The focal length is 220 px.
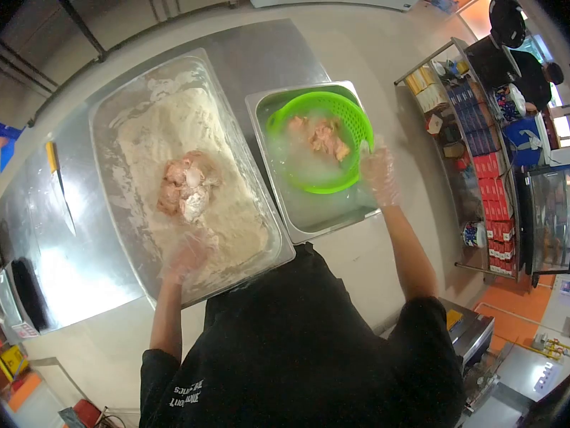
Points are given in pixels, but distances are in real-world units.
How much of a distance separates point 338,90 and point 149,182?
1.731 ft

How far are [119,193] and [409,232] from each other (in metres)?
0.61

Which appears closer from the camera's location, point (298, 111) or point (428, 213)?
point (298, 111)

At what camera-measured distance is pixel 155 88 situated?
0.41 metres

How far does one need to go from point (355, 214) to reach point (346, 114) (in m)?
0.24

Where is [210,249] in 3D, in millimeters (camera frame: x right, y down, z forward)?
(-160, 77, 444)

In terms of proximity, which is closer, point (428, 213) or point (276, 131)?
point (276, 131)

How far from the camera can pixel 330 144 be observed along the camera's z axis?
493 millimetres

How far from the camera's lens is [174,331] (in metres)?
0.33

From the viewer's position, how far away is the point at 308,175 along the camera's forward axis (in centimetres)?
48.1

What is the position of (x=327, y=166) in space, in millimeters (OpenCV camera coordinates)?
(100, -112, 496)

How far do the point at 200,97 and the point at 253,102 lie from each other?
0.709ft

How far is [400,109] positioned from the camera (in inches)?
59.93

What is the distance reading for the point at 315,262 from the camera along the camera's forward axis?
45.2 centimetres

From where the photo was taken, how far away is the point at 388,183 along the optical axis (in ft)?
1.24

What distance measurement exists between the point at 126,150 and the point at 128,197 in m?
0.16

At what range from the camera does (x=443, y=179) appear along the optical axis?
154.1 centimetres

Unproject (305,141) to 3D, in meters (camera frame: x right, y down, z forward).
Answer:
(0.046, -0.165, 0.479)

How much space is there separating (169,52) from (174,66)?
0.25 meters

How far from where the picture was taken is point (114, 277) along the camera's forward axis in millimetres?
459
